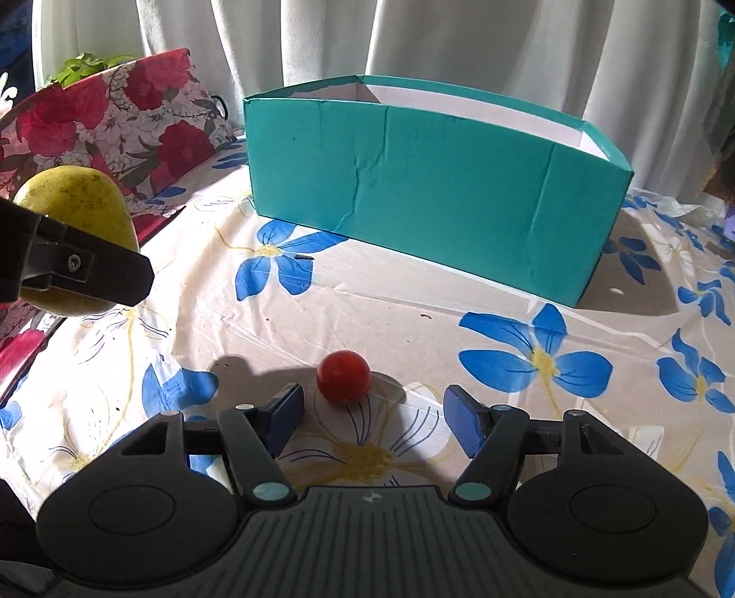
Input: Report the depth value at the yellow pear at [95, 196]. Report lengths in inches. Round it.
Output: The camera is 3 inches from the yellow pear at [95, 196].
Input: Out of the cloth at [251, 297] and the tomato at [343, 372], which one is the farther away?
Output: The cloth, it's more distant.
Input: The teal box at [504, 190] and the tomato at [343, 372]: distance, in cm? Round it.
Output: About 14 centimeters.
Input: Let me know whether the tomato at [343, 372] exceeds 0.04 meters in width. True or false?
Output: false
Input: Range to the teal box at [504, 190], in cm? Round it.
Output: Looks like 19 centimeters.
